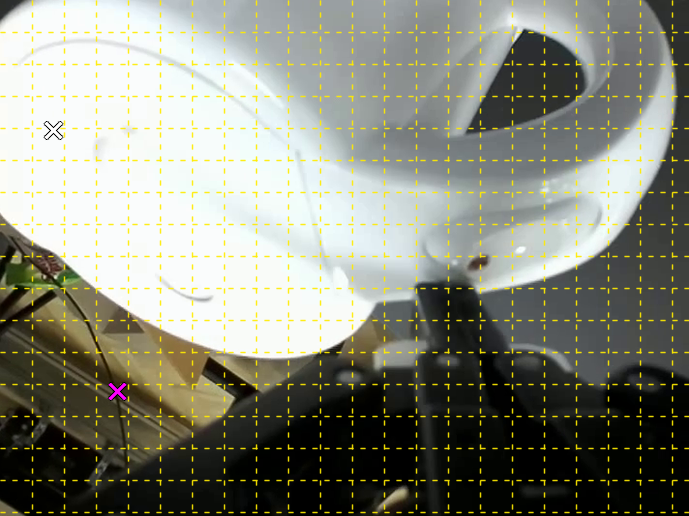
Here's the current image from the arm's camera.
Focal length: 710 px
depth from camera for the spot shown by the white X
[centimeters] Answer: 17.6 centimetres
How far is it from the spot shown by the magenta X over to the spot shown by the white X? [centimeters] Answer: 266.0 centimetres
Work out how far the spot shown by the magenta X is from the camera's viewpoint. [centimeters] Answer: 266.0 centimetres
